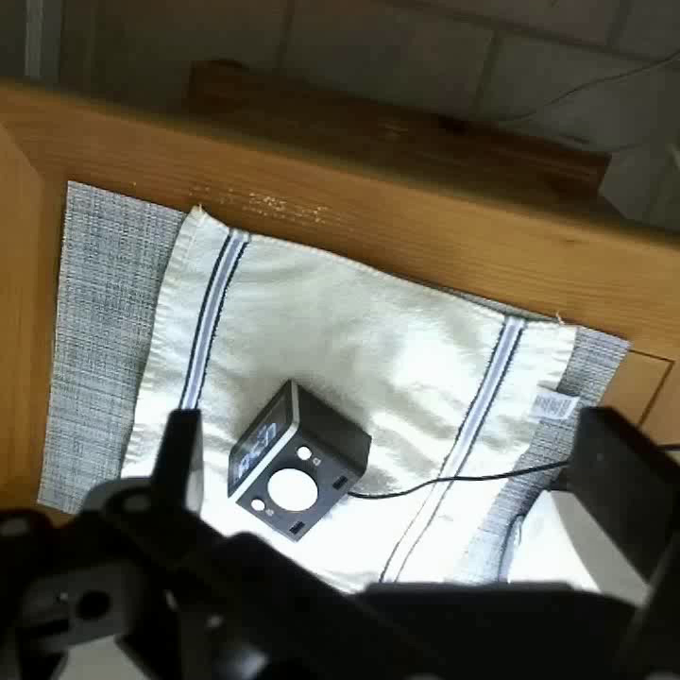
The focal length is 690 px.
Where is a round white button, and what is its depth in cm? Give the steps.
Pixel: (292, 487)
Edges: (270, 479), (314, 501)
Apparent size = √((314 - 270)² + (501 - 479)²) = 49 px
Real size ≈ 3.8 cm
Depth = focal length · real size / apparent size = 690 · 3.8 / 49 = 53.5 cm
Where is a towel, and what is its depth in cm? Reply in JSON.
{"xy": [434, 366], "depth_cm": 54.5}
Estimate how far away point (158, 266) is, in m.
0.557
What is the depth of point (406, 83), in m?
1.122
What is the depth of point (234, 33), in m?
1.143
